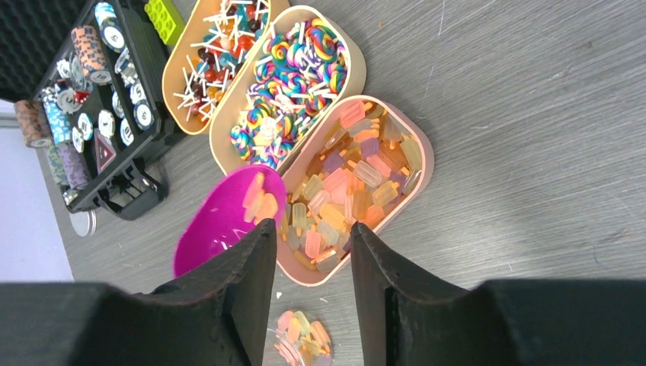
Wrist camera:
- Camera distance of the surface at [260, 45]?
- 31.5 cm
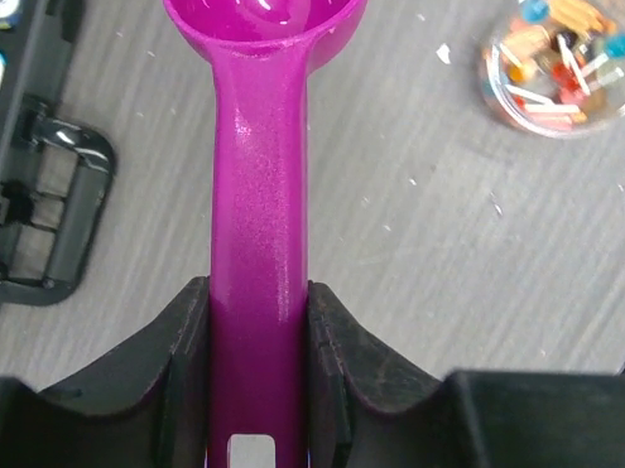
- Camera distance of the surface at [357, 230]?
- 37.6 cm
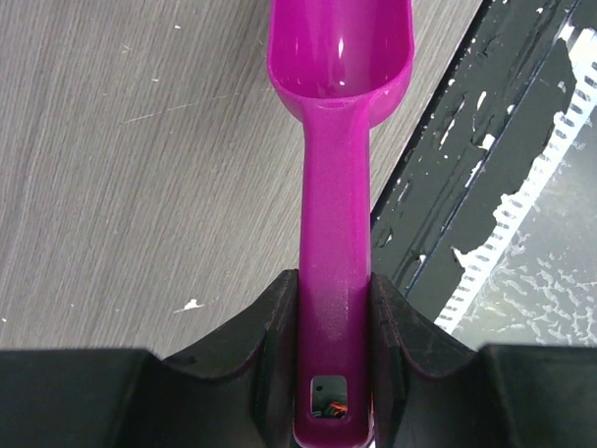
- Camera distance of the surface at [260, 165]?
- 30.4 cm
